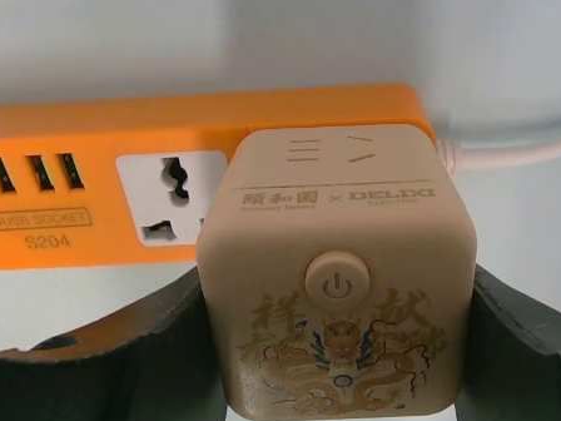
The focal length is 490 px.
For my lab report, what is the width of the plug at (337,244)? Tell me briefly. 0.052 m or so.
